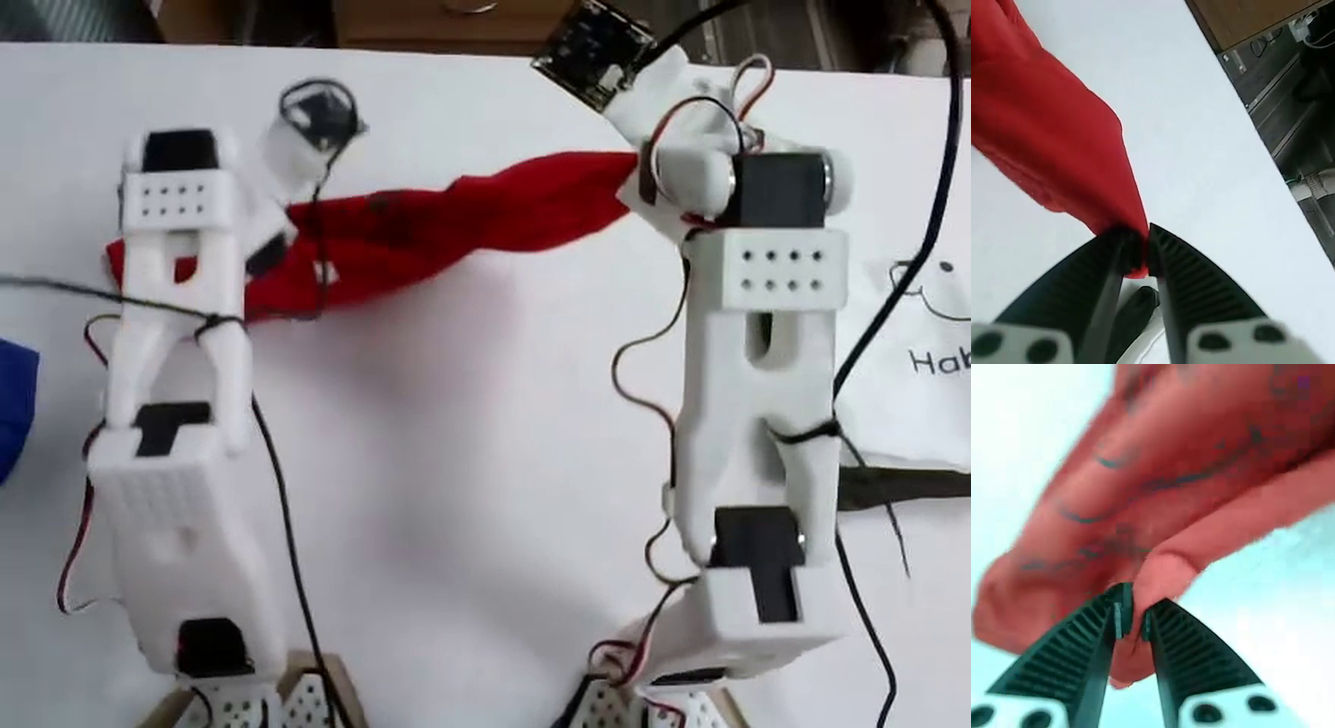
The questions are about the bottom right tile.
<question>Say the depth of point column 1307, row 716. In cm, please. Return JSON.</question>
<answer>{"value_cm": 20.7}</answer>
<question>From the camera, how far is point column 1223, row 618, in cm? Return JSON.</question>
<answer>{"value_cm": 19.8}</answer>
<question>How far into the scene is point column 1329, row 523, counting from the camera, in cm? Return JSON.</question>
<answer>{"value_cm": 17.4}</answer>
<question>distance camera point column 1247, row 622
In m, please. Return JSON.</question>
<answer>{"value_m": 0.196}</answer>
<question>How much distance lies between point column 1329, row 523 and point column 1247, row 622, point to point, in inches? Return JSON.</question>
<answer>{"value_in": 2.7}</answer>
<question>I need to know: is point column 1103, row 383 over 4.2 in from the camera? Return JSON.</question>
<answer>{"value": true}</answer>
